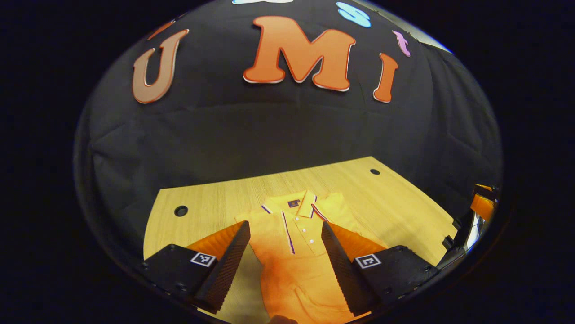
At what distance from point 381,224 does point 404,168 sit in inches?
21.80

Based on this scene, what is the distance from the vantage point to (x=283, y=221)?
1.226ft

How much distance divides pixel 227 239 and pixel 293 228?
28.9 centimetres

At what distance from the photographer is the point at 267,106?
405mm

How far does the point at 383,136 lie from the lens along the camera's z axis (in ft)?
2.041

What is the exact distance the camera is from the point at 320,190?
0.503m

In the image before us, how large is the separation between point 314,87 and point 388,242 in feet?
1.916

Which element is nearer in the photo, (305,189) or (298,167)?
(305,189)

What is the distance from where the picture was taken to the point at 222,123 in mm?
395

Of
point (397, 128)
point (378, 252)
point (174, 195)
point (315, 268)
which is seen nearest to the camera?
point (378, 252)

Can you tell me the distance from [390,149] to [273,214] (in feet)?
2.432

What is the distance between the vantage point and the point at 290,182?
0.544 meters

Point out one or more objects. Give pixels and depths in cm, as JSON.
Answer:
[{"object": "wooden table", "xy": [386, 198], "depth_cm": 44.2}, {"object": "yellow-orange polo shirt", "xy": [292, 270], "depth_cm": 23.8}]

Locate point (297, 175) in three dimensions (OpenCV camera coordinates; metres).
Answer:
(0.041, 0.049, 0.582)

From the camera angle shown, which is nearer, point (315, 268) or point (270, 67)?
point (315, 268)

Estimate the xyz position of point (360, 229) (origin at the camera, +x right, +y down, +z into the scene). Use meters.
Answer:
(0.206, 0.207, 0.331)

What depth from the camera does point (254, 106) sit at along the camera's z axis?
0.394 metres

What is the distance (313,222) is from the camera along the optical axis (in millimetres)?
372
